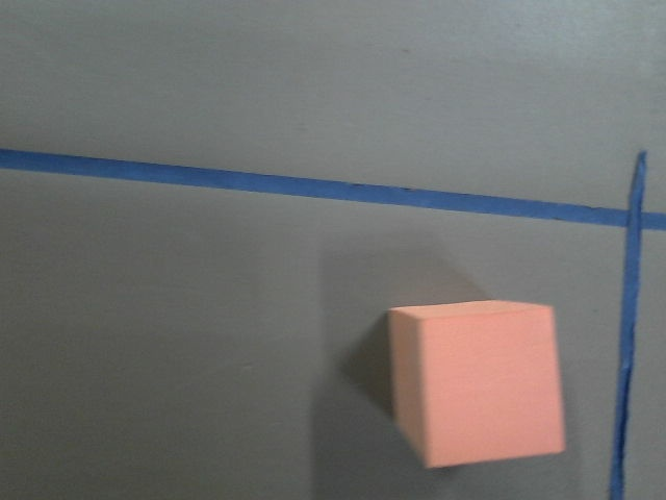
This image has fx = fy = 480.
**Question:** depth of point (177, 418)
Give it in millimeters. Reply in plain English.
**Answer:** Point (177, 418) has a depth from the camera of 248mm.

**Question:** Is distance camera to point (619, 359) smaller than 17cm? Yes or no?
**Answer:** no

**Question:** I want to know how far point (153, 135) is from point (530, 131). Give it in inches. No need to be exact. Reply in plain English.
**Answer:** A string stretched from point (153, 135) to point (530, 131) would measure 8in.

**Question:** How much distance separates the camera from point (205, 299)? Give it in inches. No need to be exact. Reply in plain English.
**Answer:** Point (205, 299) has a depth from the camera of 10in.

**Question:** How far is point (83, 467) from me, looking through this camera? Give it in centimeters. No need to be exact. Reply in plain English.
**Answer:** The distance between the lens and point (83, 467) is 24cm.

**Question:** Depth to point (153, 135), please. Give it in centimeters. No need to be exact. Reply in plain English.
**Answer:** From the viewpoint of this photo, point (153, 135) is 25cm away.

